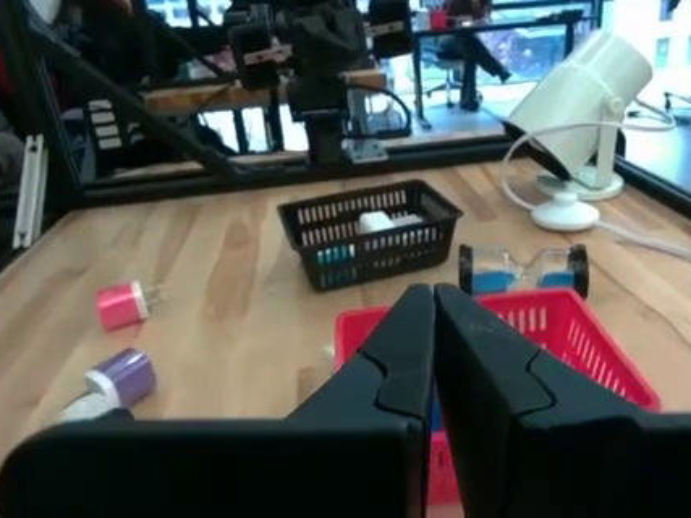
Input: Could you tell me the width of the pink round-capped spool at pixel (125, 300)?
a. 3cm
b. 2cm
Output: a
